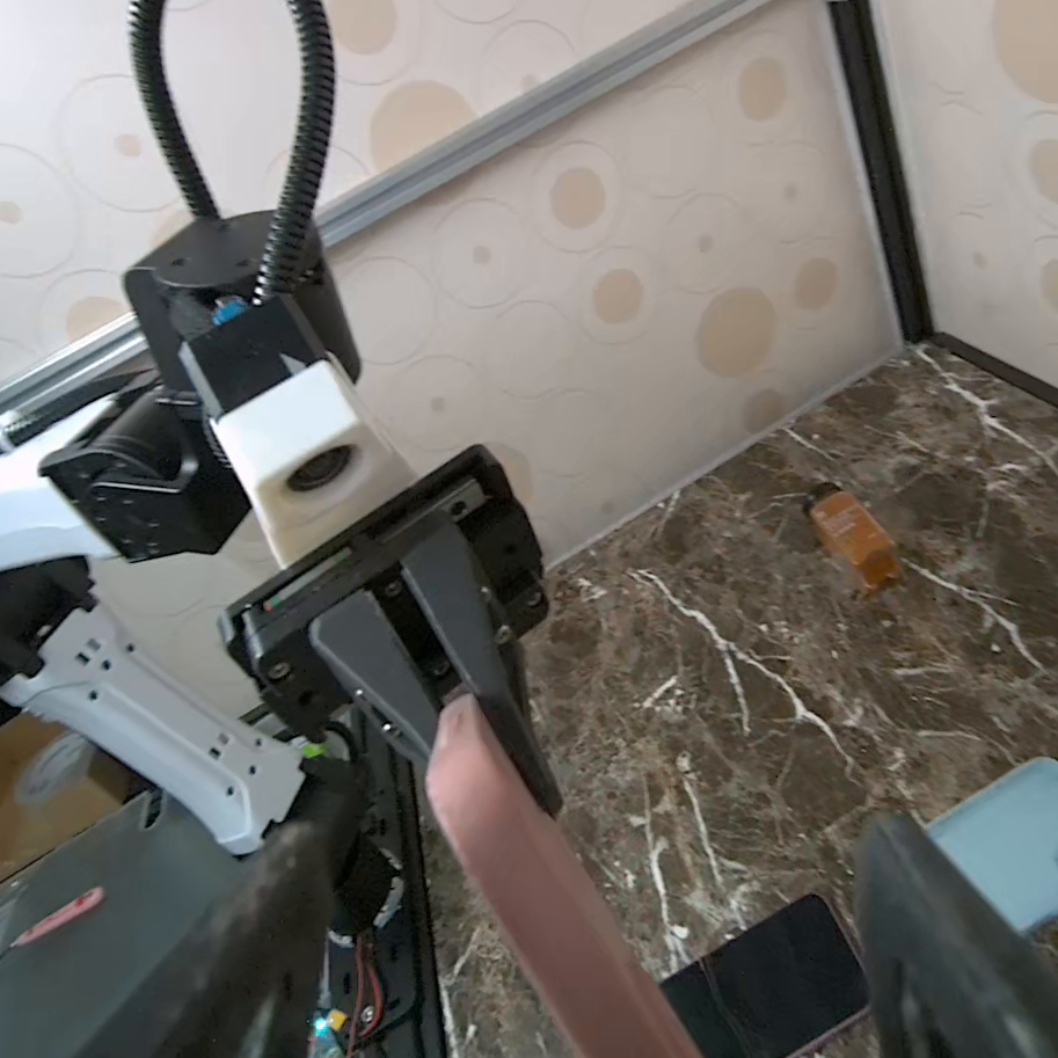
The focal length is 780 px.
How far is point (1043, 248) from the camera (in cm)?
73.6
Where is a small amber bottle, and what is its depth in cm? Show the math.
Location: (853, 537)
Edge pixels: (810, 491), (894, 579)
Span in pixels = sqrt((894 - 810)**2 + (579 - 491)**2) = 122 px
Real span ~ 10.6 cm
Depth = focal length * real span / span in pixels = 780 * 10.6 / 122 = 67.8 cm
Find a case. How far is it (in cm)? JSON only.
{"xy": [539, 907], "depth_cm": 10.3}
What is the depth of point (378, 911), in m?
0.62
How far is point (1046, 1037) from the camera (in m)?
0.06
